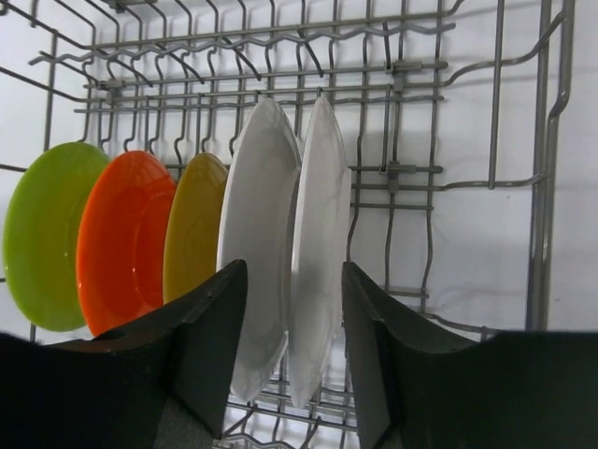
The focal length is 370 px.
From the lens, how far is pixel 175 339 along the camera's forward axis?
73mm

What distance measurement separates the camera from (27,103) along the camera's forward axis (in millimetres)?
415

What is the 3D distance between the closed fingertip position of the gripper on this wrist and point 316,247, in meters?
0.02

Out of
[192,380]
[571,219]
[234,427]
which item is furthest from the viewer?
[234,427]

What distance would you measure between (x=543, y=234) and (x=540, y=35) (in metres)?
0.15

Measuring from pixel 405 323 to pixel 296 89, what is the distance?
11.05 inches

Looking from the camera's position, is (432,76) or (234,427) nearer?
(432,76)

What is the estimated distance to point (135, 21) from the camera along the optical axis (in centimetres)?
37.8

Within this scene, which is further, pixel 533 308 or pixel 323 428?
pixel 323 428

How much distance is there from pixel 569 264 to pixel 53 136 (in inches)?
20.12

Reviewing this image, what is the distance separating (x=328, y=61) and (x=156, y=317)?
0.29m

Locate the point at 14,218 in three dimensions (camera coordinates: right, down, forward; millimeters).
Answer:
(-184, -2, 227)

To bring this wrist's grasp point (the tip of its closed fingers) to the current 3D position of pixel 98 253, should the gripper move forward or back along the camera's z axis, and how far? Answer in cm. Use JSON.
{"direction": "forward", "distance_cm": 7.1}

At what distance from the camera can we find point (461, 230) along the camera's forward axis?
0.29 metres

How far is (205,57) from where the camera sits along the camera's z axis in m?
0.36

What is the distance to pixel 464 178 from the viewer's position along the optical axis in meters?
0.29

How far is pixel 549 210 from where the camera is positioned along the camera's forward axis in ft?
0.90

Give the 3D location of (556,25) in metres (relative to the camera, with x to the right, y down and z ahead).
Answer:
(0.179, -0.141, 0.261)

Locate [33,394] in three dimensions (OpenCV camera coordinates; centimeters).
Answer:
(-2.9, 1.8, 3.9)

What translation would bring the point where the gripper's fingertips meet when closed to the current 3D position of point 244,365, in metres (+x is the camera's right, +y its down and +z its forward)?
(-0.023, 0.046, 0.016)

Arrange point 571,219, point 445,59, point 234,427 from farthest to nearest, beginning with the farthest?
point 234,427 > point 445,59 > point 571,219

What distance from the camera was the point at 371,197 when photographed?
307 mm

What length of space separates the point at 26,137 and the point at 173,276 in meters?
0.35

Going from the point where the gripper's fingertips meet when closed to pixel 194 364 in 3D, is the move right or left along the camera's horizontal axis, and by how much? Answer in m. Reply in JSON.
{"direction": "left", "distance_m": 0.019}

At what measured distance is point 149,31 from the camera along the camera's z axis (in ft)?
1.23

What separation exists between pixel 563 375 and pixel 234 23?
1.264 ft

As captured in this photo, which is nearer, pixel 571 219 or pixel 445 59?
pixel 571 219
